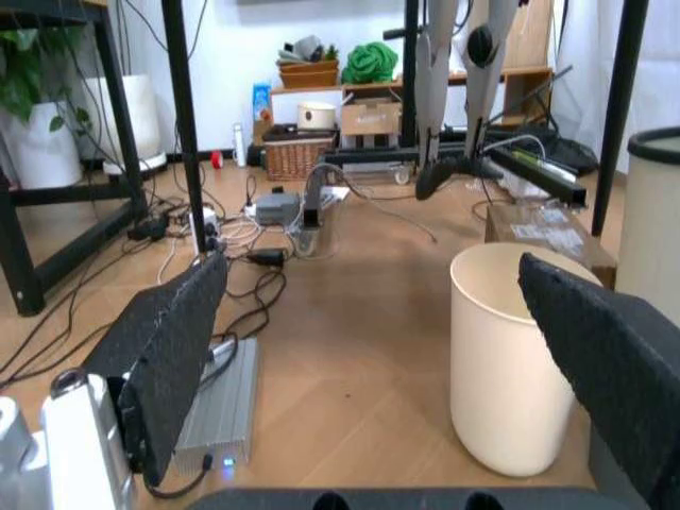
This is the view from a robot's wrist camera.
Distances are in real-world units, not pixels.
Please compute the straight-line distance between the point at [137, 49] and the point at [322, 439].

2623 mm.

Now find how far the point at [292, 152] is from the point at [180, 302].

2005 mm.

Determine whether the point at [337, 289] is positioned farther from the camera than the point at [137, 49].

No.

